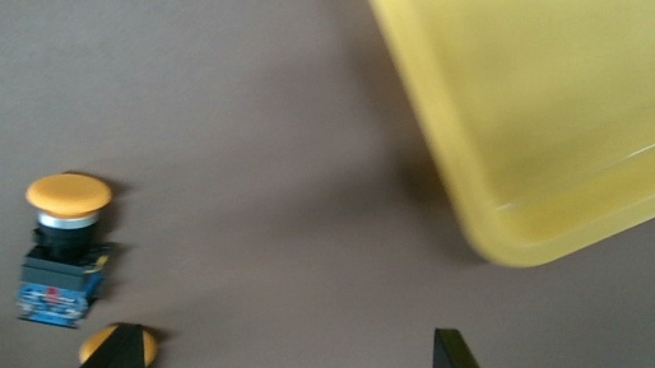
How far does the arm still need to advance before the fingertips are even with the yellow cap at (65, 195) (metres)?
approx. 0.090 metres
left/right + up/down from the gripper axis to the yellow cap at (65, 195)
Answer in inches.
4.7 inches to the left; 1.2 inches up
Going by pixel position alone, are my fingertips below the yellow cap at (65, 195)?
yes
